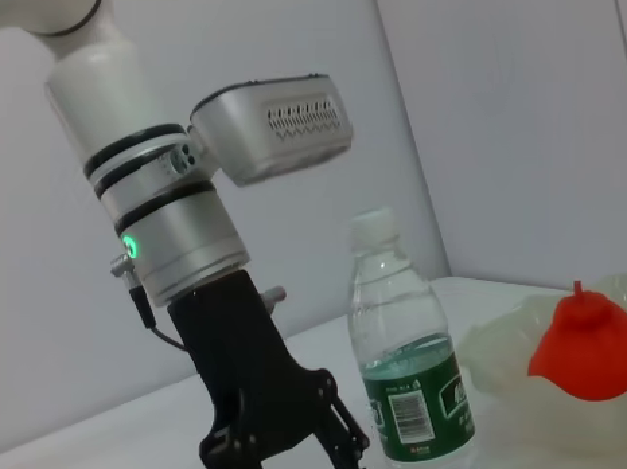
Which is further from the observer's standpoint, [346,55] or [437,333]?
[346,55]

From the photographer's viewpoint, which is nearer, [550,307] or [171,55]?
[550,307]

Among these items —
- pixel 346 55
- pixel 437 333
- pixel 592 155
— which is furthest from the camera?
pixel 346 55

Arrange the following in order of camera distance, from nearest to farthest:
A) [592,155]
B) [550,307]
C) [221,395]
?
[221,395] < [550,307] < [592,155]

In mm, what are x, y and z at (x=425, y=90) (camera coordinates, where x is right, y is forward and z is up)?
(135, 972, 173)

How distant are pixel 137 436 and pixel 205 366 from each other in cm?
40.8

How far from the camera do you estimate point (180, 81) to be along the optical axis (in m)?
0.928

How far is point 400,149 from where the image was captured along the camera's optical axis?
1040 millimetres

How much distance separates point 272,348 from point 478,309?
48.2 cm

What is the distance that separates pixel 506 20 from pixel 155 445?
519mm

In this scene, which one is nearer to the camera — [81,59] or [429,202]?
[81,59]

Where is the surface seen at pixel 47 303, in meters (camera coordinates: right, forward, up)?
(-0.280, 0.885, -0.073)

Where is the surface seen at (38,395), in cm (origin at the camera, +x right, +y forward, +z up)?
(-28.9, 88.4, -17.0)

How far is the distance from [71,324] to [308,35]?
0.430 m

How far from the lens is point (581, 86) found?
720 mm

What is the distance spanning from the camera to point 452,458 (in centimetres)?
48.3

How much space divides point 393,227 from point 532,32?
1.208 ft

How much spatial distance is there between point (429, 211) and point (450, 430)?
600 mm

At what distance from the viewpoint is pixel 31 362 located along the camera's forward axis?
0.881 meters

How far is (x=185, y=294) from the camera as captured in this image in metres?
0.408

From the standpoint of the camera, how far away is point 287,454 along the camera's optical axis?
62.8 cm

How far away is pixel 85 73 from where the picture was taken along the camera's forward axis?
42.2cm

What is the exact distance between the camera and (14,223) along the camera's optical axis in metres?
0.869
